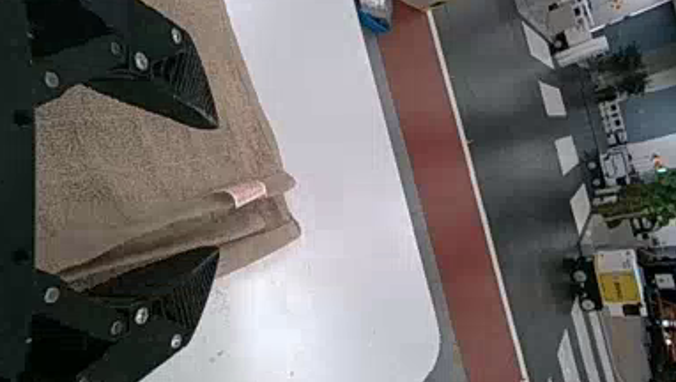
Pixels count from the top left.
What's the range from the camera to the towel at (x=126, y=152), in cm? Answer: About 22.3 centimeters.
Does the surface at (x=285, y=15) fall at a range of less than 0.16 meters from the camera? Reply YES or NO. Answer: NO.
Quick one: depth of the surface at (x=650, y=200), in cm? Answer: About 683.6 centimeters.
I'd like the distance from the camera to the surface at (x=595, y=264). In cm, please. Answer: About 448.7 centimeters.
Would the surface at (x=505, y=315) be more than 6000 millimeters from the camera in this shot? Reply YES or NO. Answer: NO.
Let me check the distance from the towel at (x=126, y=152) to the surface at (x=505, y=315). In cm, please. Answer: About 316.6 centimeters.
